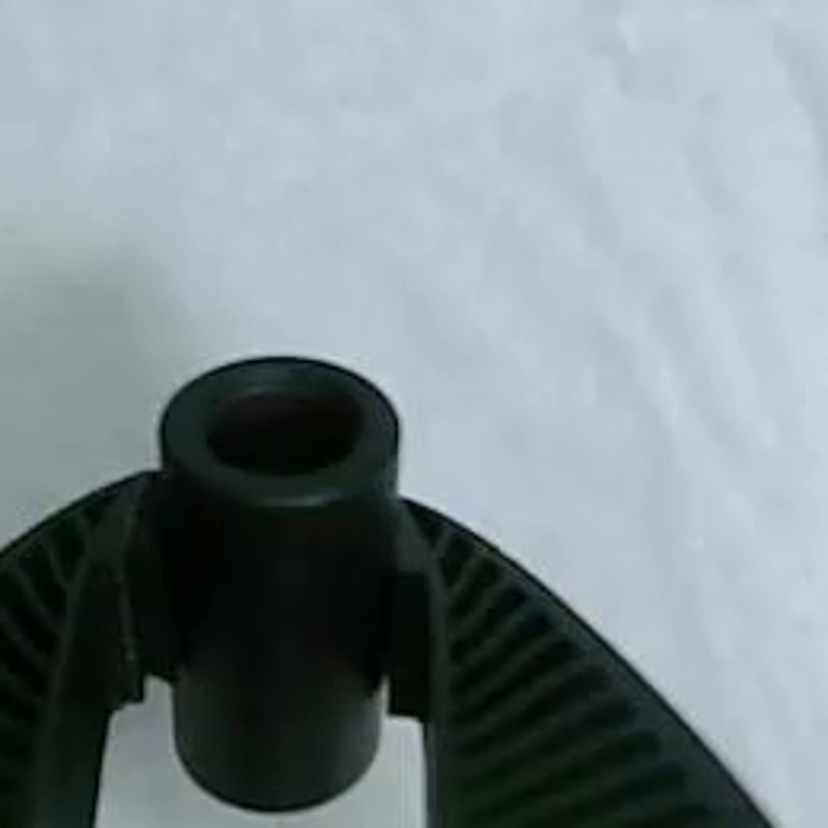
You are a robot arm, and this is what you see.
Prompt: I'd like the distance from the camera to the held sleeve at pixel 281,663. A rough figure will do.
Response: 12cm.

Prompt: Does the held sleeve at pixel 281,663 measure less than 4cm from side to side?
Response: Yes.

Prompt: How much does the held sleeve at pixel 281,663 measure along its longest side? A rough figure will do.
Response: 4cm.

